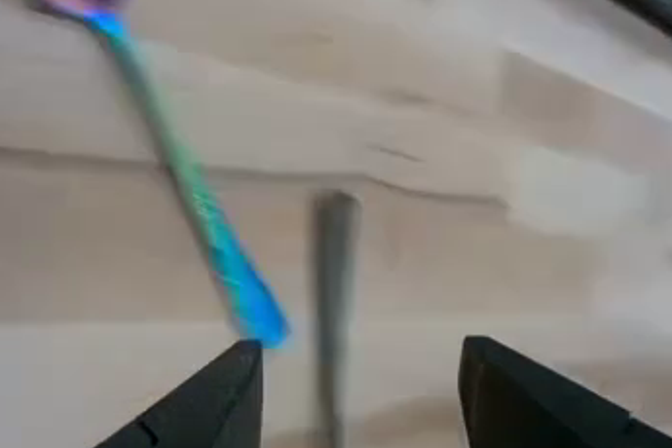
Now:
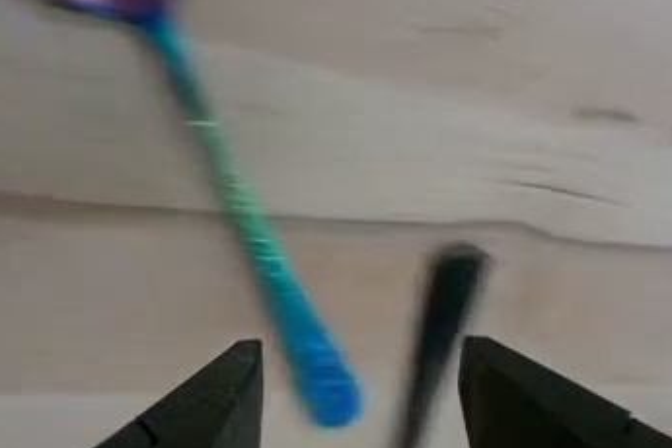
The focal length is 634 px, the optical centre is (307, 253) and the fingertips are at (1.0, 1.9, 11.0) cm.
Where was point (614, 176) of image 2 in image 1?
[425, 143]
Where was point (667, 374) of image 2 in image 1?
[504, 302]
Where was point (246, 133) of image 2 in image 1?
[180, 107]
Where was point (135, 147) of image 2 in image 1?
[99, 113]
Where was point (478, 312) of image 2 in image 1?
[356, 246]
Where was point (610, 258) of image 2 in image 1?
[437, 204]
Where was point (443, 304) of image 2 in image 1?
[329, 240]
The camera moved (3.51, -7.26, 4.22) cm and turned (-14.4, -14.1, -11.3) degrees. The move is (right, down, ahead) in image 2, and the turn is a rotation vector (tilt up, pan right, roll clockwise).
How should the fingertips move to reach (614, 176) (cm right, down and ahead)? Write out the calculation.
Match in image 1: (425, 143)
Lens distortion: small
With the camera's turn undone = (425, 143) rotated by (14.4, 14.1, 11.3) degrees = (656, -3)
Disparity in y = -3 − 176 = -179 px
Pixels from centre = -3 − 253 = -256 px
Depth = (focal length × move down − pixels from centre × move ahead) ÷ disparity = (634 × (-7.26) − (-256) × 4.22) ÷ (-179) = (-4602.84 − (-1080.32)) ÷ (-179) = -3522.52 ÷ (-179) = 19.7 cm
Right of the camera = (x − centre x) × depth ÷ focal length = (614 − 307) × 19.7 ÷ 634 = 9.5 cm
Down from the camera = (y − centre y) × depth ÷ focal length = (176 − 253) × 19.7 ÷ 634 = -2.4 cm
Offset = (right, down, depth) − fingertips = (9.5, -2.4, 19.7) − (1.0, 1.9, 11.0) = (8.5, -4.3, 8.7) cm
If I closed now, would that point be between the fingertips? no
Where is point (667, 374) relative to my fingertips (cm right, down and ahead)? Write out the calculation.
Match in image 1: (504, 302)
Lens distortion: small
With the camera's turn undone = (504, 302) rotated by (14.4, 14.1, 11.3) degrees = (695, 198)
Disparity in y = 198 − 374 = -176 px
Pixels from centre = 198 − 253 = -55 px
Depth = (focal length × move down − pixels from centre × move ahead) ÷ disparity = (634 × (-7.26) − (-55) × 4.22) ÷ (-176) = (-4602.84 − (-232.1)) ÷ (-176) = -4370.74 ÷ (-176) = 24.8 cm
Right of the camera = (x − centre x) × depth ÷ focal length = (667 − 307) × 24.8 ÷ 634 = 14.1 cm
Down from the camera = (y − centre y) × depth ÷ focal length = (374 − 253) × 24.8 ÷ 634 = 4.7 cm
Offset = (right, down, depth) − fingertips = (14.1, 4.7, 24.8) − (1.0, 1.9, 11.0) = (13.1, 2.8, 13.8) cm
If I closed now, would that point be between the fingertips? no
